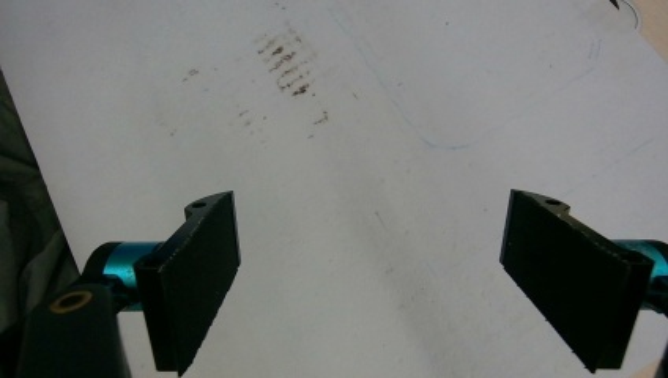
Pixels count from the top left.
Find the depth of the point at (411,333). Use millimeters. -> 253mm
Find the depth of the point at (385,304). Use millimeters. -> 258mm
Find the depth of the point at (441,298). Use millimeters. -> 256mm
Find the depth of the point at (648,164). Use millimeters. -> 263mm
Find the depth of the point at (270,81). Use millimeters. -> 303mm
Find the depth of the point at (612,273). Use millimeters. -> 64mm
